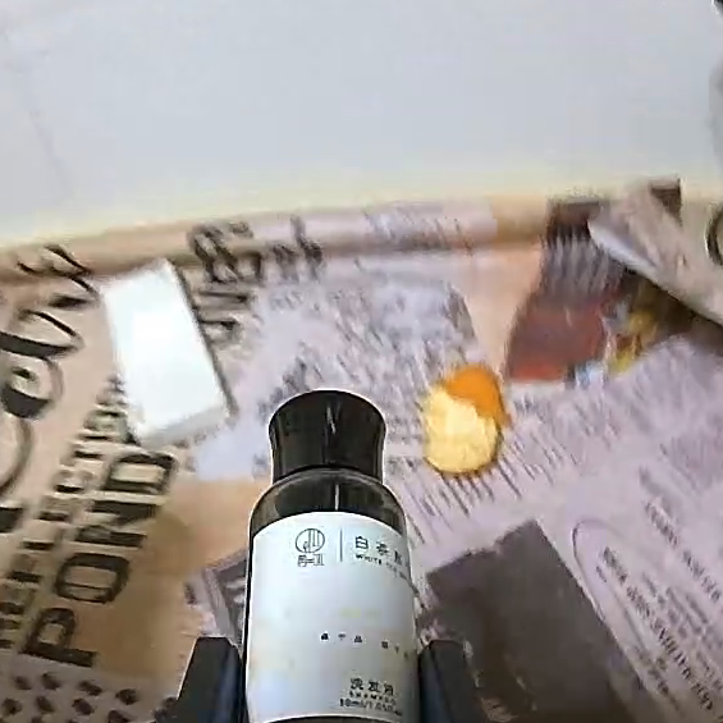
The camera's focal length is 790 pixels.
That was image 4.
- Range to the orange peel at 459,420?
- about 36.6 cm
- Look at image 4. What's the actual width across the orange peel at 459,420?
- about 4.2 cm
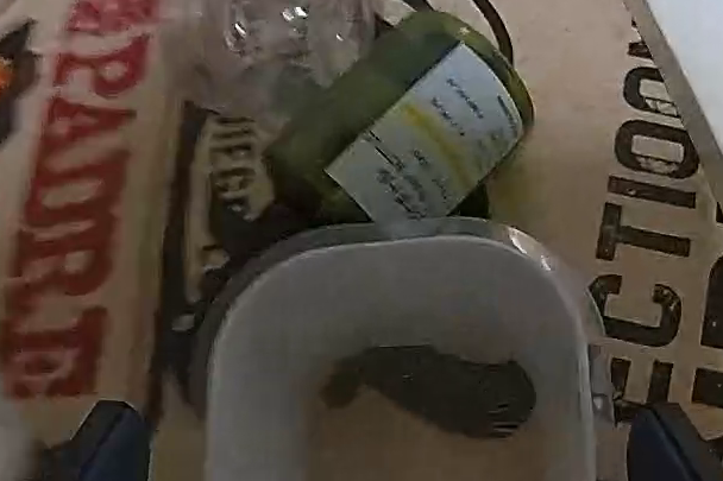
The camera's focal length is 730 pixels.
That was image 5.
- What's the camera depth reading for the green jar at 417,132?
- about 14.7 cm
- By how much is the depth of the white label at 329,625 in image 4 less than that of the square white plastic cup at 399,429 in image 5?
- 5.0 cm
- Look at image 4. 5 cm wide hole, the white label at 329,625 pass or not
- yes
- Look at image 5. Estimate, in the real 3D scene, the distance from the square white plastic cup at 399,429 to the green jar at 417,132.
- about 6.6 cm
